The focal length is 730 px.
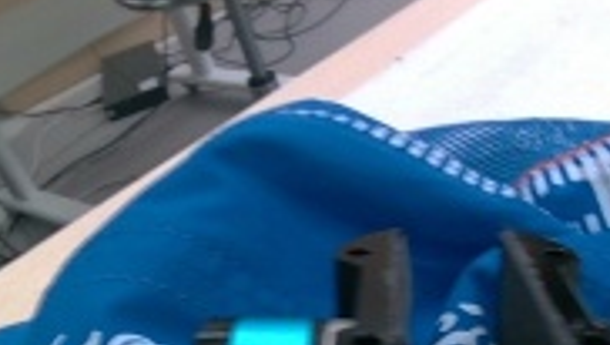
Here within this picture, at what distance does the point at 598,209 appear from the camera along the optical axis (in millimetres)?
152

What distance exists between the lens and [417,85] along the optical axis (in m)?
0.336

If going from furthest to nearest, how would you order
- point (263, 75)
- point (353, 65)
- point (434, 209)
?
point (263, 75) → point (353, 65) → point (434, 209)

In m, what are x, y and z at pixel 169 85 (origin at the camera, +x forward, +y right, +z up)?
(2.140, -0.375, 0.239)

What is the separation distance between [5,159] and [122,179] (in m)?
0.259

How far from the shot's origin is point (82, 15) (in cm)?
178.0

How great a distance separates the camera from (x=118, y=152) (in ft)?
6.282

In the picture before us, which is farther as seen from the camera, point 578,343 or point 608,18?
point 608,18

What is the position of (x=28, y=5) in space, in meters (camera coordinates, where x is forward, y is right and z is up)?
(1.678, -0.588, 0.353)

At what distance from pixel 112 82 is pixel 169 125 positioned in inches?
14.65

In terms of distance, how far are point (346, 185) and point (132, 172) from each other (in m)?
1.696

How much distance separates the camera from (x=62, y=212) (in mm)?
1587

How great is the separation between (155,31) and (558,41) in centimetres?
224.9

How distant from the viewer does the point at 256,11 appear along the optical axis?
253.8 cm

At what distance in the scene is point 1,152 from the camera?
5.357 ft

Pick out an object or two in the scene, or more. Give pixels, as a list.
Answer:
- cap (179,242)

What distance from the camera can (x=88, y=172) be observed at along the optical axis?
1.865 metres

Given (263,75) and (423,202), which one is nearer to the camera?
(423,202)
